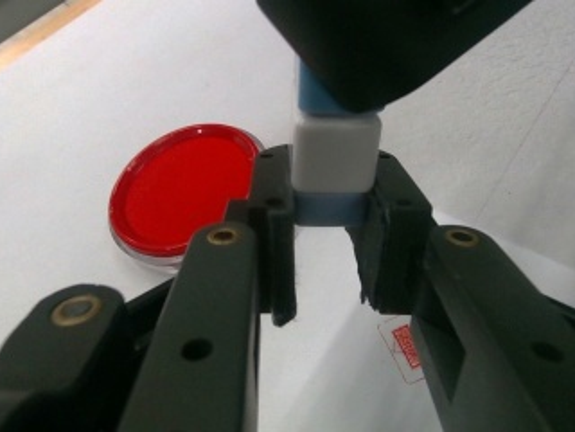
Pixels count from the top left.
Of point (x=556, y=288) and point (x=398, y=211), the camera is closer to point (x=398, y=211).
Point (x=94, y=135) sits 249 millimeters from the camera.
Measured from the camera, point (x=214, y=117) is 229 millimeters away.
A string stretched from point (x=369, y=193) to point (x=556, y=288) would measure 87 millimeters.
